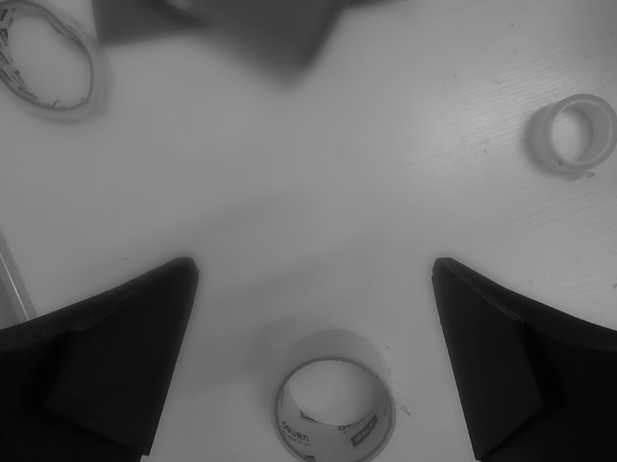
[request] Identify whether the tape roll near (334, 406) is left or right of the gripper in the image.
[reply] Right.
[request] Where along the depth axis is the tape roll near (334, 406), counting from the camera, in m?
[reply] Around 0.314 meters.
